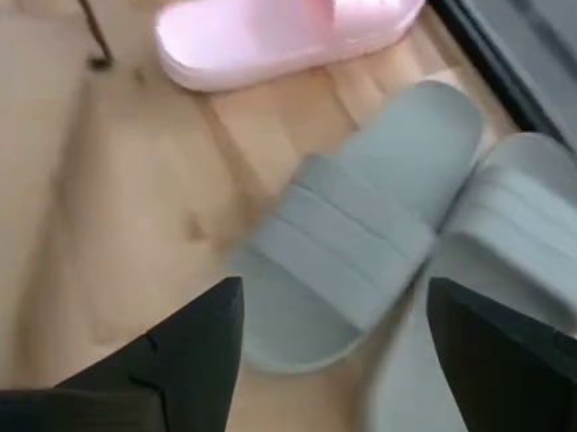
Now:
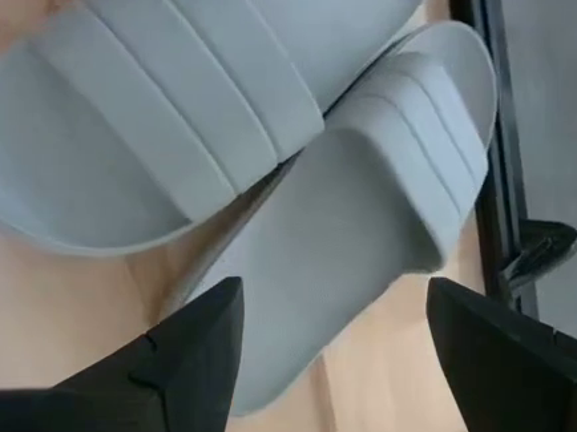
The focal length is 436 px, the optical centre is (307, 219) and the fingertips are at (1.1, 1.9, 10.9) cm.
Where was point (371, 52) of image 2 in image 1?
[458, 175]
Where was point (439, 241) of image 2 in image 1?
[566, 298]
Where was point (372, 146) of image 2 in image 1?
[480, 241]
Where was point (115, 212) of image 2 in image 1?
[312, 335]
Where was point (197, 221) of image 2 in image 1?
[367, 330]
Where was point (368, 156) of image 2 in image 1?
[480, 249]
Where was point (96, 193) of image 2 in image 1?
[298, 325]
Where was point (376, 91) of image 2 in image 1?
[470, 201]
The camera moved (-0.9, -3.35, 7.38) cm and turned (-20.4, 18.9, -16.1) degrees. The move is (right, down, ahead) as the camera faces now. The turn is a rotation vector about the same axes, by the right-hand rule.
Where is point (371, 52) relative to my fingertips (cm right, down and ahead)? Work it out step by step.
Match in image 1: (458, 175)
Lens distortion: small
With the camera's turn undone = (458, 175) rotated by (20.4, -18.9, 16.1) degrees = (344, 41)
Disparity in x = 344 − 371 = -27 px
Pixels from centre = 344 − 307 = 37 px
Depth = (focal length × move right − pixels from centre × move ahead) ÷ disparity = (436 × (-0.9) − 37 × 7.38) ÷ (-27) = (-392.4 − 273.06) ÷ (-27) = -665.46 ÷ (-27) = 24.6 cm
Right of the camera = (x − centre x) × depth ÷ focal length = (371 − 307) × 24.6 ÷ 436 = 3.6 cm
Down from the camera = (y − centre y) × depth ÷ focal length = (52 − 219) × 24.6 ÷ 436 = -9.4 cm
Offset = (right, down, depth) − fingertips = (3.6, -9.4, 24.6) − (1.1, 1.9, 10.9) = (2.5, -11.3, 13.7) cm
Between the fingers? no
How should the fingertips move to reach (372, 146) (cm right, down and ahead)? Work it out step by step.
Match in image 1: (480, 241)
Lens distortion: small
With the camera's turn undone = (480, 241) rotated by (20.4, -18.9, 16.1) degrees = (340, 113)
Disparity in y = 113 − 146 = -33 px
Pixels from centre = 113 − 219 = -106 px
Depth = (focal length × move down − pixels from centre × move ahead) ÷ disparity = (436 × (-3.35) − (-106) × 7.38) ÷ (-33) = (-1460.6 − (-782.28)) ÷ (-33) = -678.32 ÷ (-33) = 20.6 cm
Right of the camera = (x − centre x) × depth ÷ focal length = (372 − 307) × 20.6 ÷ 436 = 3.1 cm
Down from the camera = (y − centre y) × depth ÷ focal length = (146 − 219) × 20.6 ÷ 436 = -3.4 cm
Offset = (right, down, depth) − fingertips = (3.1, -3.4, 20.6) − (1.1, 1.9, 10.9) = (2.0, -5.3, 9.7) cm
Between the fingers? no
